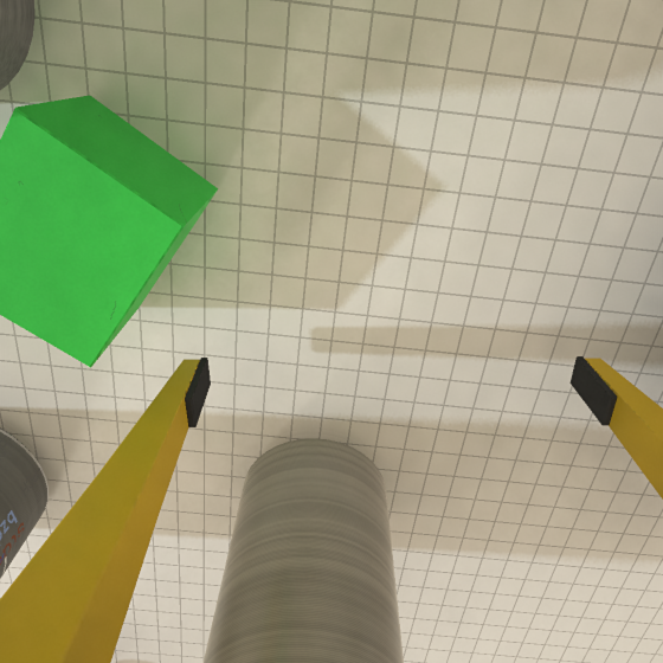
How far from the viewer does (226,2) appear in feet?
0.395

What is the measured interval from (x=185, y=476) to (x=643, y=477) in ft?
0.506

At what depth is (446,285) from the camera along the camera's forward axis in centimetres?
15.1

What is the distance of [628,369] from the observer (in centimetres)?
16.2

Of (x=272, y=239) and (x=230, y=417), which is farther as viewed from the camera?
(x=230, y=417)

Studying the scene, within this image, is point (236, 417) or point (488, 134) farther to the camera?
point (236, 417)

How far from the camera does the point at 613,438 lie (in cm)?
17.4

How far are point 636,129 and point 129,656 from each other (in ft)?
0.873

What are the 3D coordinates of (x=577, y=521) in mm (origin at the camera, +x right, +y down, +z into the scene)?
(87, 67, 190)

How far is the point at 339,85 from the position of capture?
5.03 inches

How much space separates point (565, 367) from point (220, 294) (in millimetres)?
104

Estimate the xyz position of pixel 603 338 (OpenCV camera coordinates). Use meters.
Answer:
(0.079, 0.002, 0.157)

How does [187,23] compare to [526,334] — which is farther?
[526,334]

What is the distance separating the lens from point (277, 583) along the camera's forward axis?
0.418ft

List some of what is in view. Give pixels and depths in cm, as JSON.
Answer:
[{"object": "cylinder", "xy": [309, 562], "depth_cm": 13.1}, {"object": "block", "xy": [87, 221], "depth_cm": 10.9}]

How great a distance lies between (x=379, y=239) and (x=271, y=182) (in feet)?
0.105

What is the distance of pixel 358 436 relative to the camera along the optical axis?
0.574 ft

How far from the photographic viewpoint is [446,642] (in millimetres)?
222
